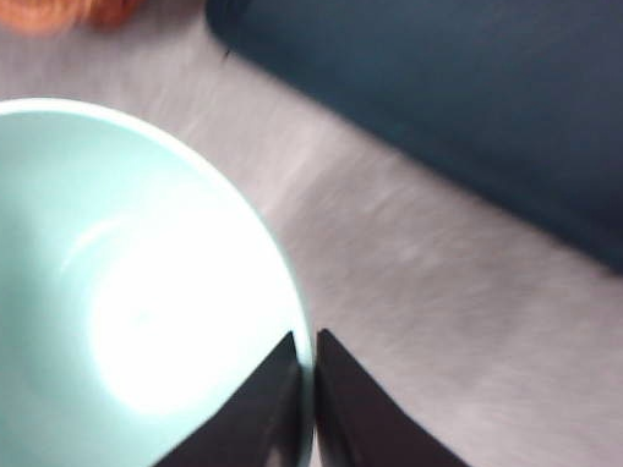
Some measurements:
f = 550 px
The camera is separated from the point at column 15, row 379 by 16.4 centimetres.
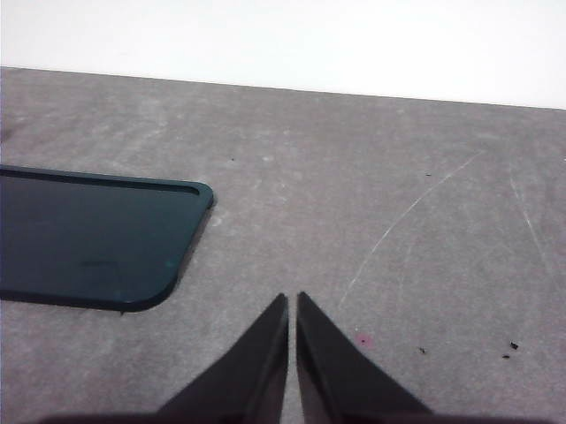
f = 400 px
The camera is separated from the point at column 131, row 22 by 65.1 centimetres.
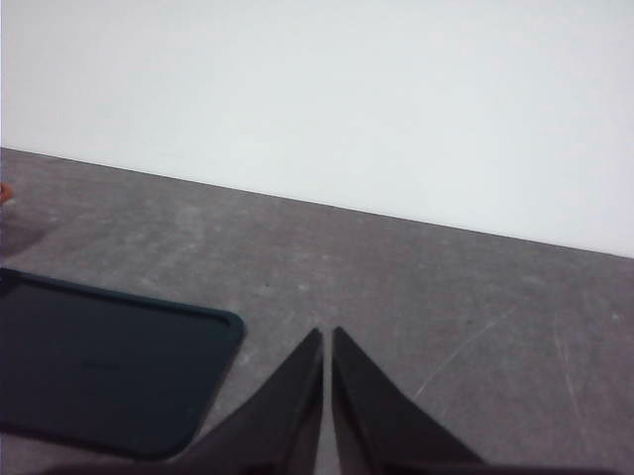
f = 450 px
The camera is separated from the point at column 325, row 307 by 47.5 centimetres.
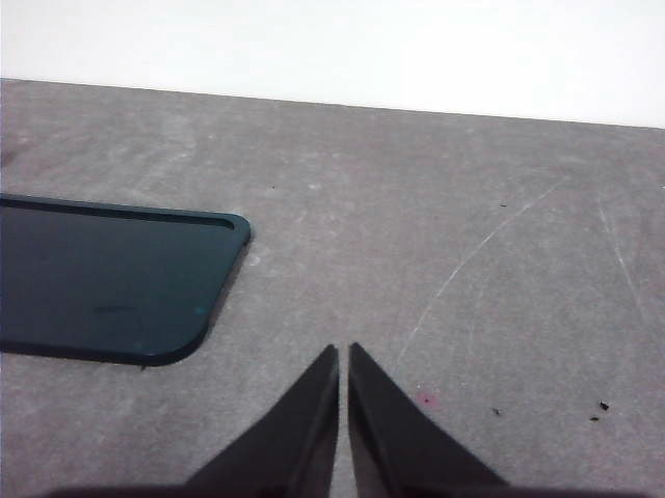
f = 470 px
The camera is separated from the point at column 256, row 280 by 33.5 centimetres.
